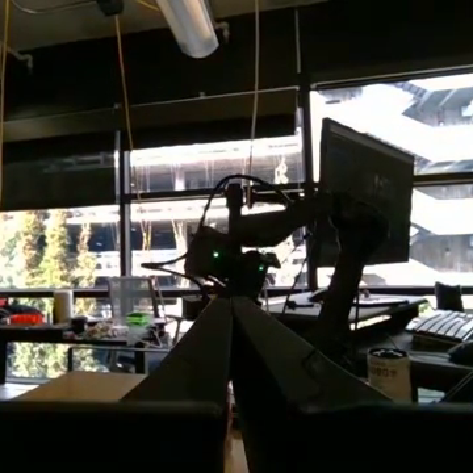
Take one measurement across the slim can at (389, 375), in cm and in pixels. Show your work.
Actual size ≈ 5.7 cm
Edges: (368, 375), (410, 375)
Size in pixels = 410 - 368 = 42 px
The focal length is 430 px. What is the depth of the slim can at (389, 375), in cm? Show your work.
Depth = focal length · actual size / size in pixels = 430 · 5.7 / 42 = 58.4 cm
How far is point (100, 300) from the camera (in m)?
3.417
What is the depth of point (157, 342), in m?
2.369
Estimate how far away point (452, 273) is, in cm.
306.6
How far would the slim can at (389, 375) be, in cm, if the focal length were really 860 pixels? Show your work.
Depth = focal length · actual size / size in pixels = 860 · 5.7 / 42 = 116.7 cm
